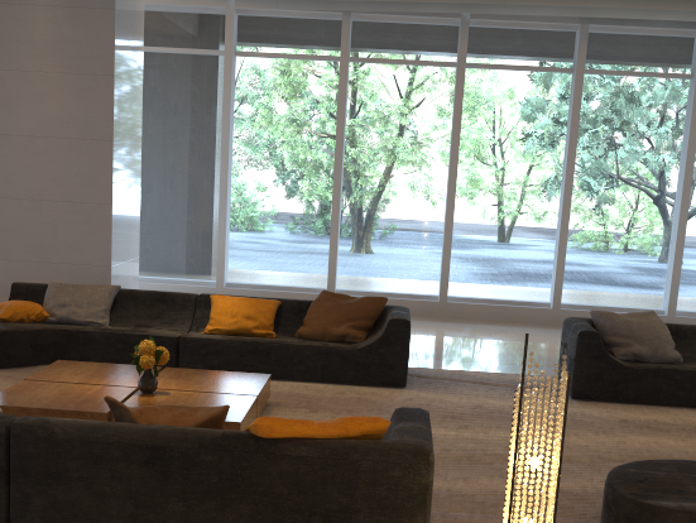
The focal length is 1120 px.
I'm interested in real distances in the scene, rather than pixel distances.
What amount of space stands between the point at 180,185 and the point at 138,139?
5.47 ft

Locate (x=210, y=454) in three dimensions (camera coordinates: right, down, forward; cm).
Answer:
(-60, 83, 480)

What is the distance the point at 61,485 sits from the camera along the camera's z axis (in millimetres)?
4835

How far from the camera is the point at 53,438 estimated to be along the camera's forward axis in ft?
15.8

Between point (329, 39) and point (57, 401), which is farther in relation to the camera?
point (329, 39)

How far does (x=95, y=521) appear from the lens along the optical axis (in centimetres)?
484

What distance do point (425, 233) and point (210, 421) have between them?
360 inches

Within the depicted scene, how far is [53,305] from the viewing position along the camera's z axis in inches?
375

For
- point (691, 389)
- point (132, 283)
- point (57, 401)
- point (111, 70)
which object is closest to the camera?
point (57, 401)

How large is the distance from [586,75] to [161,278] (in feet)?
18.7

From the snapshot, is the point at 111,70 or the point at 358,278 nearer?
the point at 111,70

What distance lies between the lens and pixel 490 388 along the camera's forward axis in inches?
367

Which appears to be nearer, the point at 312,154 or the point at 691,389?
the point at 691,389

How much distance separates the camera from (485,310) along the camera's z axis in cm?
1377

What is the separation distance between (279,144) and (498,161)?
8.72 ft

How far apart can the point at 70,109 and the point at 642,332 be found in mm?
5949

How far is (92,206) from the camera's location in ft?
37.5

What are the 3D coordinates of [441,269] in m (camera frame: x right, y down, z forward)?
(1.13, 0.11, 13.76)

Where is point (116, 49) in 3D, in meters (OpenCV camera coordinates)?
(-2.29, -2.07, 11.37)

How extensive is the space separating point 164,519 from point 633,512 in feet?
7.17

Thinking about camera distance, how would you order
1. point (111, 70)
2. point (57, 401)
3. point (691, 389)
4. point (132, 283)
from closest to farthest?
point (57, 401)
point (691, 389)
point (111, 70)
point (132, 283)

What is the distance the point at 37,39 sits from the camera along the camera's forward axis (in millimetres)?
11318

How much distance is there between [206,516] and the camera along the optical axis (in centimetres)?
481
